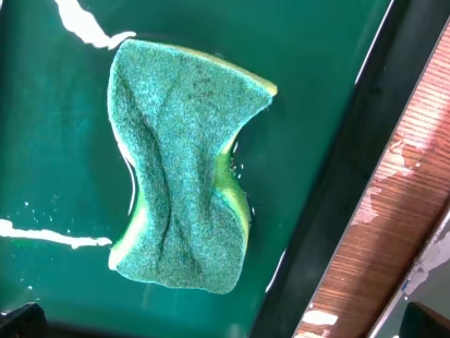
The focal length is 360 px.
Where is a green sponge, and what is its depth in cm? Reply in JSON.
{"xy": [186, 98], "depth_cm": 14.6}
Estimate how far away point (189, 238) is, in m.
0.171
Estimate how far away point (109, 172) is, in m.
0.189
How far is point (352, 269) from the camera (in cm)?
22.5
